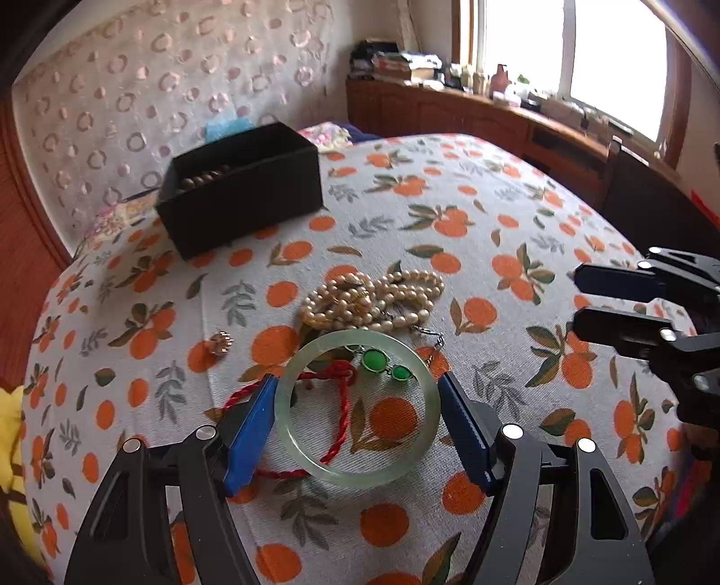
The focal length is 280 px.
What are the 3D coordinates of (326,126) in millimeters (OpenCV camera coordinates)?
(-175, -941, 1224)

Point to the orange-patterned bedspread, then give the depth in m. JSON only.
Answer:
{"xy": [495, 216], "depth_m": 0.218}

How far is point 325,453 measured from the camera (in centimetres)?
10.9

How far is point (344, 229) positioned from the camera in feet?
0.667

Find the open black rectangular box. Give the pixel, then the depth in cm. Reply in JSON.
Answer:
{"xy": [243, 189], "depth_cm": 17.4}

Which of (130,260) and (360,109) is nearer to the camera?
(130,260)

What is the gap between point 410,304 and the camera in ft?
0.523

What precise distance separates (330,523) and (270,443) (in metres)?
0.046

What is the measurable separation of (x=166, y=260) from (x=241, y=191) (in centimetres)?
9.3

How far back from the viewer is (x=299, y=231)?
0.204 metres

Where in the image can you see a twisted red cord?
[342,405]

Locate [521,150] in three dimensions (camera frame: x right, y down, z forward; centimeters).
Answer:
(73.9, -71.4, 96.1)

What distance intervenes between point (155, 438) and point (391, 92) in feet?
6.468

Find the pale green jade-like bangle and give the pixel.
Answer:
(428, 396)

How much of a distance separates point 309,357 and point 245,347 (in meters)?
0.048

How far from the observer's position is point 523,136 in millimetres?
906

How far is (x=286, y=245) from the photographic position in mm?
194

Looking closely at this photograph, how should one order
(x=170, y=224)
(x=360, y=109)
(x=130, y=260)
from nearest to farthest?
(x=170, y=224) < (x=130, y=260) < (x=360, y=109)

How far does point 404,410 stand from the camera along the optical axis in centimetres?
12.2

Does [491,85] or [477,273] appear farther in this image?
[491,85]

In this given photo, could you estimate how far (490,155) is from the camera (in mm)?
316
